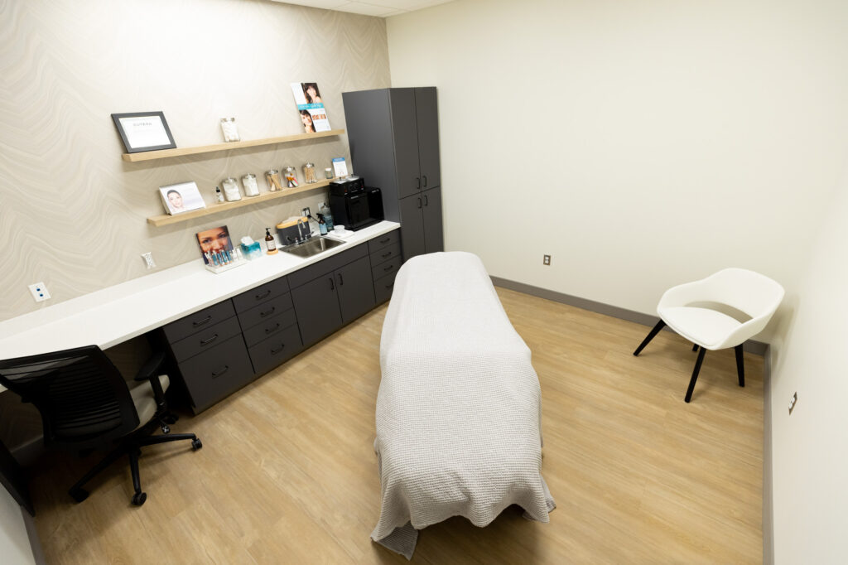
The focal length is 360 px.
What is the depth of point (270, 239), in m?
3.115
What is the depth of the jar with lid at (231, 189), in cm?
290.4
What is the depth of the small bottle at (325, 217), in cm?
362.9
